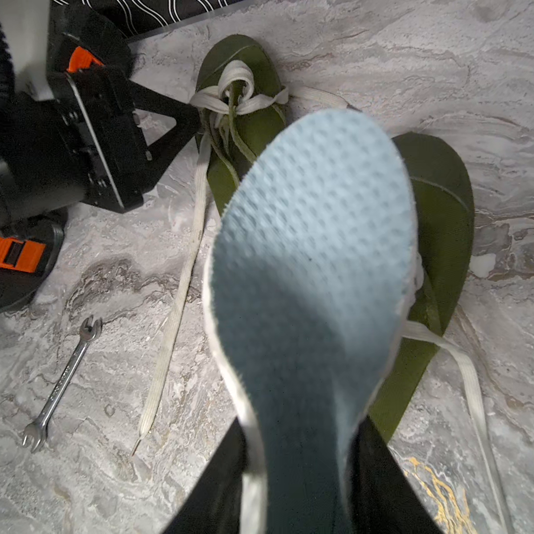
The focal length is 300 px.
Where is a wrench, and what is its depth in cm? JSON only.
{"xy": [34, 434], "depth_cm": 32.3}
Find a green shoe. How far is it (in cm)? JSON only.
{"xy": [434, 163], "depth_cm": 21.0}
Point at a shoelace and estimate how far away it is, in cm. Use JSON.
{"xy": [206, 99], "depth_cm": 29.0}
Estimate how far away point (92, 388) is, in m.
0.32
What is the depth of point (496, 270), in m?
0.22
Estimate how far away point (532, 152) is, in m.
0.23
